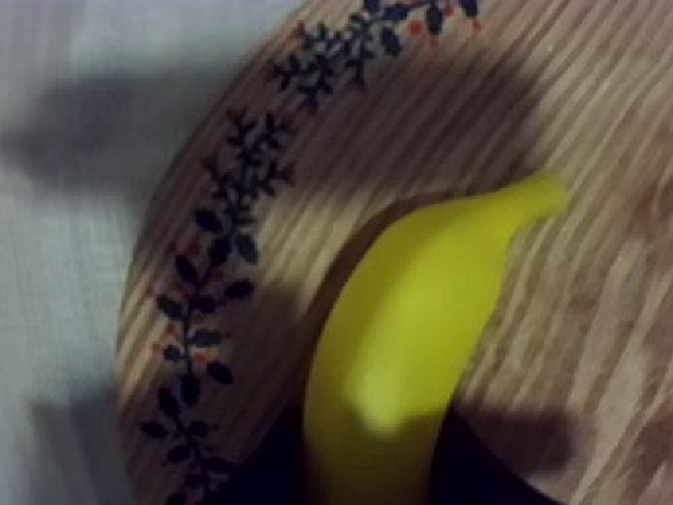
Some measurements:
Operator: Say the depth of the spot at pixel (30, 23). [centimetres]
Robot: 15.8 cm
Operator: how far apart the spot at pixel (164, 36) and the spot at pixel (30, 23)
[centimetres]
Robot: 6.1 cm
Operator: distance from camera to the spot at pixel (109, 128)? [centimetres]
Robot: 16.0 cm
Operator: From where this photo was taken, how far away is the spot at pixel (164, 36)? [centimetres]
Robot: 15.7 cm
